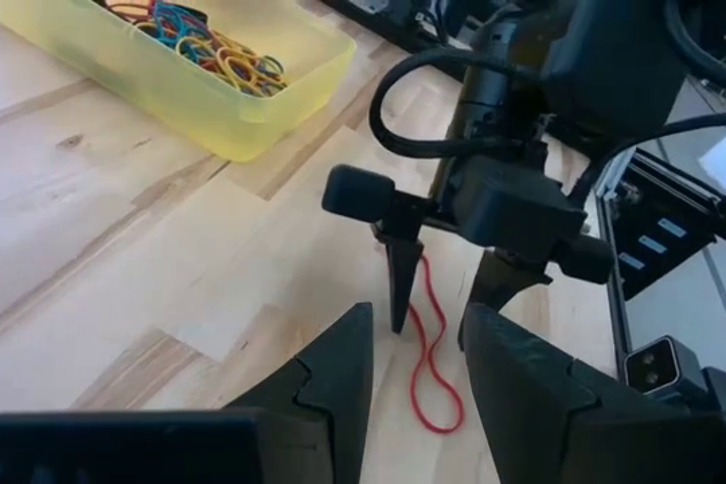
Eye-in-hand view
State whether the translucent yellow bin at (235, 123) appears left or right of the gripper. left
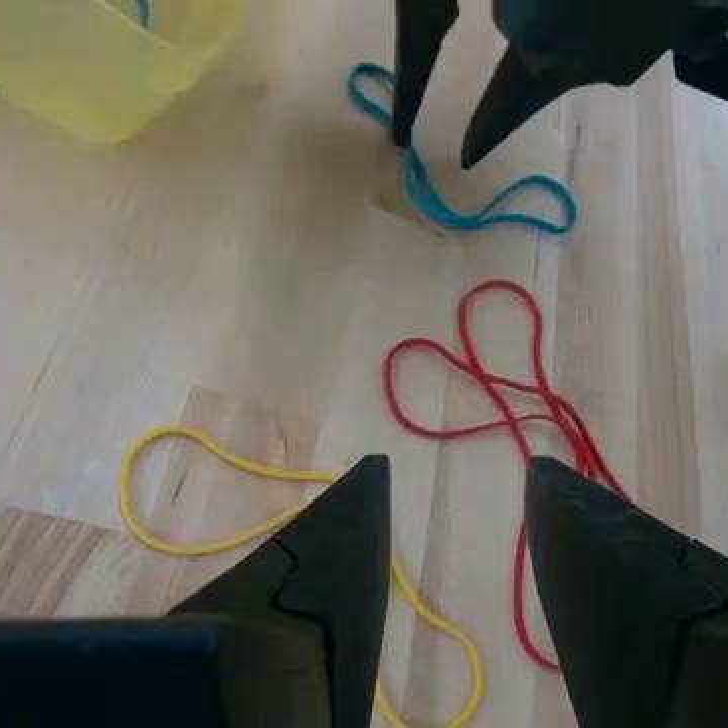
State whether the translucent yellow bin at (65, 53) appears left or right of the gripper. left
